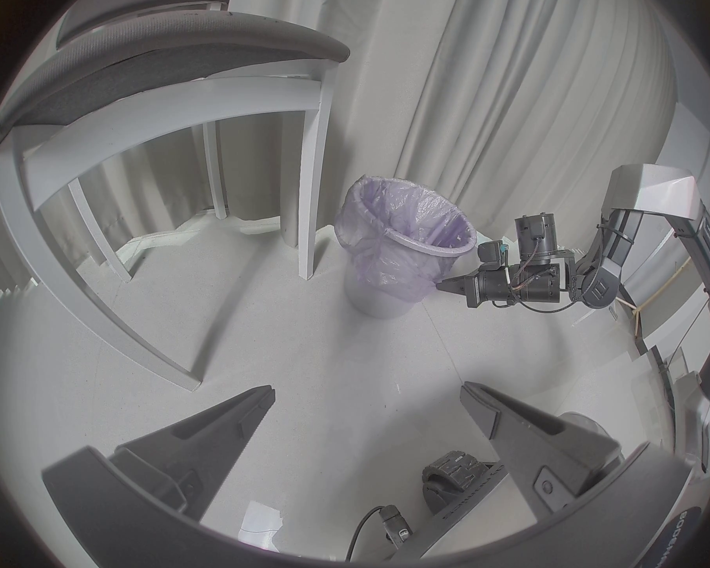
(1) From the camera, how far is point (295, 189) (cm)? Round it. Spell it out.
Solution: Forty centimetres
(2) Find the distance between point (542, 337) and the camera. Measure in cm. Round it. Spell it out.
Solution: Fifty-two centimetres
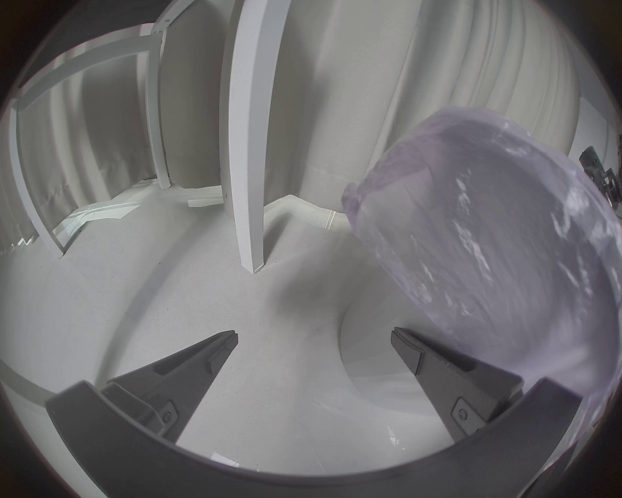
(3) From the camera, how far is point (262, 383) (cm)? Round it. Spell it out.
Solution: Fifteen centimetres
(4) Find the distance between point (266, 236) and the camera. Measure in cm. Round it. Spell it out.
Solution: Thirty-one centimetres
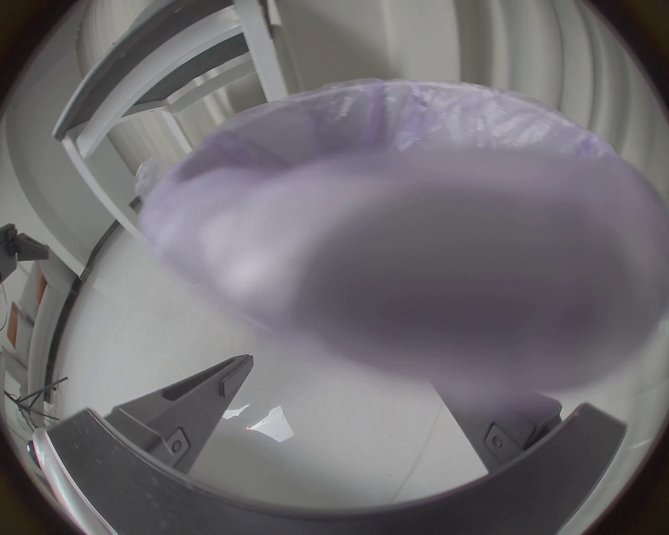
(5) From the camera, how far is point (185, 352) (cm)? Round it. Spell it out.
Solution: Twenty-six centimetres
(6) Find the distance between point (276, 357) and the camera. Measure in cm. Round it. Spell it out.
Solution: Twenty-four centimetres
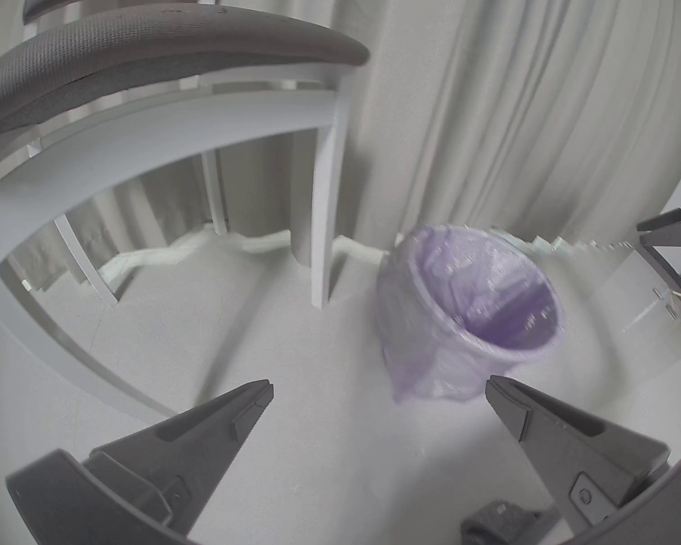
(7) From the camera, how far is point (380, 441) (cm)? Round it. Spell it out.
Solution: Thirty-one centimetres
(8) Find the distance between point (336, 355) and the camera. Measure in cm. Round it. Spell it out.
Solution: Forty-two centimetres
